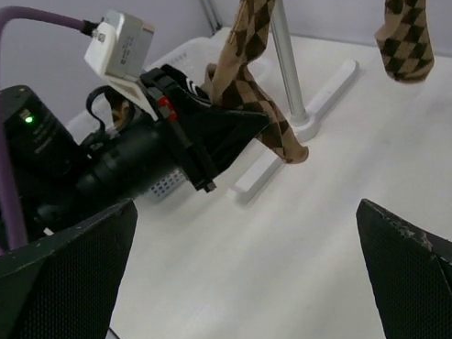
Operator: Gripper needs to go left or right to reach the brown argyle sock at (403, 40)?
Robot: Right.
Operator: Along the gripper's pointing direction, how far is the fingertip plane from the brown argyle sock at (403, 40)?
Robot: Around 302 millimetres.
